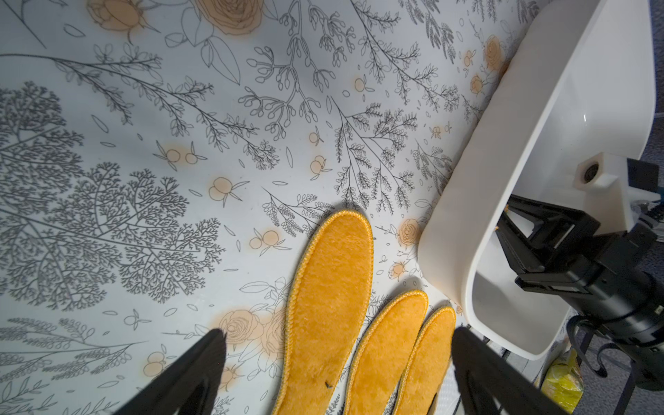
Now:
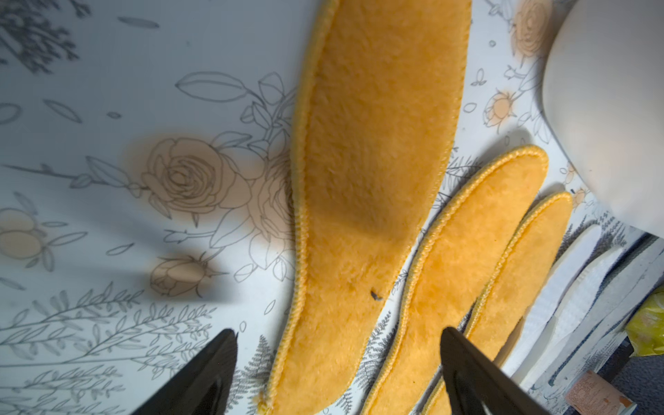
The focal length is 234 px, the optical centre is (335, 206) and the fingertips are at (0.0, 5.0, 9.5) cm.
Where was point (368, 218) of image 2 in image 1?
[324, 340]
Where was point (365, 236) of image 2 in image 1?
[322, 350]
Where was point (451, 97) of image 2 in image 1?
[366, 275]
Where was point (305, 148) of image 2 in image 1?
[293, 310]
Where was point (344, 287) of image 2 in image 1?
[310, 380]
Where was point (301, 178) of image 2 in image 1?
[289, 324]
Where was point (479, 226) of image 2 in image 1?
[391, 334]
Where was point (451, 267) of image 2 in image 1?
[377, 361]
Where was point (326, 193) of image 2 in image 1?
[302, 330]
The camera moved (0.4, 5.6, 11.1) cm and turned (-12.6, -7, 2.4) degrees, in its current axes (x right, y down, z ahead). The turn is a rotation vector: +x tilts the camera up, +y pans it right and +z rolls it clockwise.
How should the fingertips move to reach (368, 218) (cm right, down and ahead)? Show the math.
In image 1: (324, 340)
Lens distortion: small, but non-square pixels can throw off triangulation
Depth ≈ 11.1 cm
Right of the camera = (x − centre x) × depth / focal length = (368 − 335) × 11.1 / 234 = 1.6 cm
Down from the camera = (y − centre y) × depth / focal length = (218 − 206) × 11.1 / 234 = 0.6 cm
From the fingertips = (right, down, depth) − fingertips = (1.6, 0.6, 11.1) − (0.0, 5.0, 9.5) = (1.6, -4.4, 1.6) cm
Is that point where the fingertips would close? no
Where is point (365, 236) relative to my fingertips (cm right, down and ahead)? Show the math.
In image 1: (322, 350)
Lens distortion: small, but non-square pixels can throw off triangulation
Depth ≈ 11.3 cm
Right of the camera = (x − centre x) × depth / focal length = (365 − 335) × 11.3 / 234 = 1.4 cm
Down from the camera = (y − centre y) × depth / focal length = (236 − 206) × 11.3 / 234 = 1.4 cm
From the fingertips = (right, down, depth) − fingertips = (1.4, 1.4, 11.3) − (0.0, 5.0, 9.5) = (1.4, -3.6, 1.8) cm
Is that point where the fingertips would close? no
